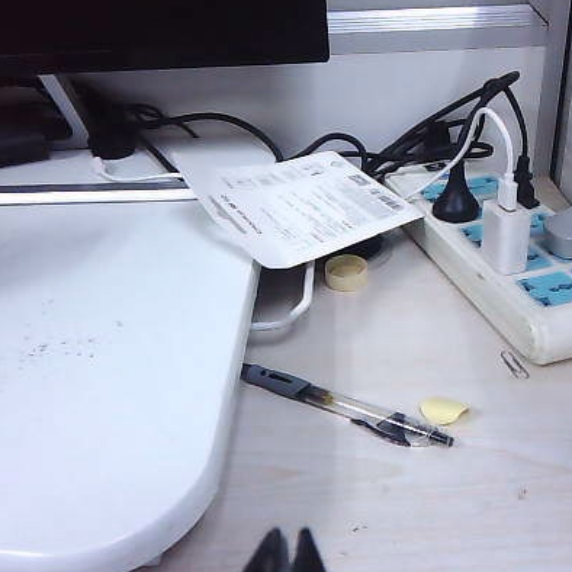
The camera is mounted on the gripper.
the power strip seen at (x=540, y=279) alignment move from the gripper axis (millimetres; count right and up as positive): 122, -135
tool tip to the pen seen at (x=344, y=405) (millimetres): 275
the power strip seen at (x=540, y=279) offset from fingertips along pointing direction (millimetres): 299
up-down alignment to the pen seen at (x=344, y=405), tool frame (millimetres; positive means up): -169
